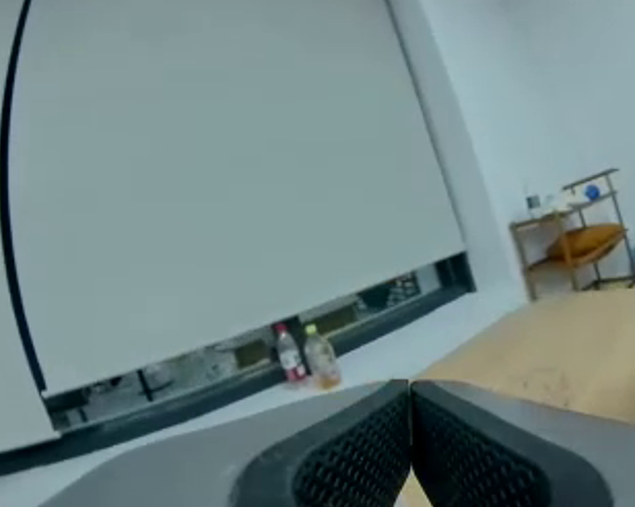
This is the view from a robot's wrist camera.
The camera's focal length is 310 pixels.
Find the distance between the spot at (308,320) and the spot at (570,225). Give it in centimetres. Approx. 151.3 centimetres.
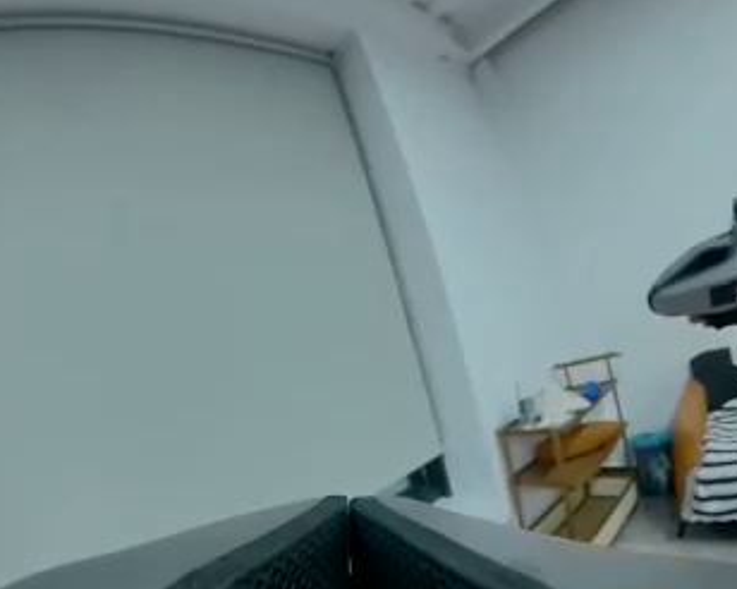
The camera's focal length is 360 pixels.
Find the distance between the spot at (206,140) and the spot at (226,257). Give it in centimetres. Approx. 44.7 centimetres.
